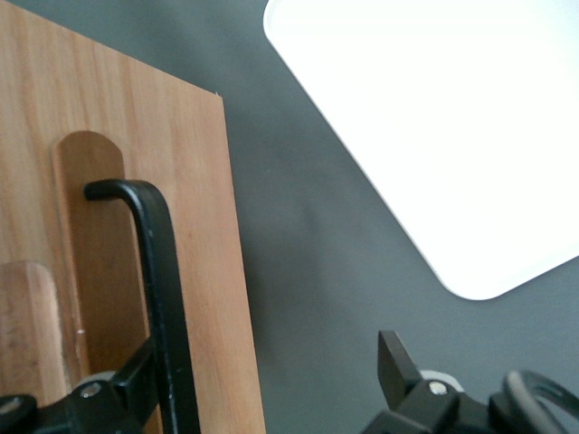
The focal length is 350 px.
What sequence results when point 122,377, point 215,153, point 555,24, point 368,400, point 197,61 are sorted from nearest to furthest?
1. point 122,377
2. point 215,153
3. point 555,24
4. point 368,400
5. point 197,61

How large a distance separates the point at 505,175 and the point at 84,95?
32.0cm

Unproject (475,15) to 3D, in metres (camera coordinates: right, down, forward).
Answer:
(0.162, -0.180, 0.307)

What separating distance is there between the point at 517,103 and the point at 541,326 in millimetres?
198

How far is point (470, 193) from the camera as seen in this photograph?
31.9 cm

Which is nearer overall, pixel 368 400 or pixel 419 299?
pixel 419 299

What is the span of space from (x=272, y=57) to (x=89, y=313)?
343mm

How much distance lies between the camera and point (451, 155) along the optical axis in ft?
1.06

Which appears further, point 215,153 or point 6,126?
point 215,153

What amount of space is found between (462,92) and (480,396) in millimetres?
287

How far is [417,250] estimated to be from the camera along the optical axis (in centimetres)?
34.4

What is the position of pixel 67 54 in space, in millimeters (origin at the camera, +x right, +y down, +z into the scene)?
(-95, -69, 145)

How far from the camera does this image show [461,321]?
13.06 inches

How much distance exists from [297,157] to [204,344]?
0.25 metres

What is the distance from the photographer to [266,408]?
0.43 meters

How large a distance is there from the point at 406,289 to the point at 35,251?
31.3cm

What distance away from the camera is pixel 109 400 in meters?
0.09

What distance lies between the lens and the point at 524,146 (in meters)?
0.30

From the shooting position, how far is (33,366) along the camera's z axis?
0.397ft

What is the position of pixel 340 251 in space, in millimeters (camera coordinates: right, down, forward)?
(51, 37, 377)

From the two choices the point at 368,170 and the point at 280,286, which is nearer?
the point at 368,170

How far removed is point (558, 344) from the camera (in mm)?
301

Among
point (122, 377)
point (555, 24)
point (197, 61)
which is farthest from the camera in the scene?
point (197, 61)
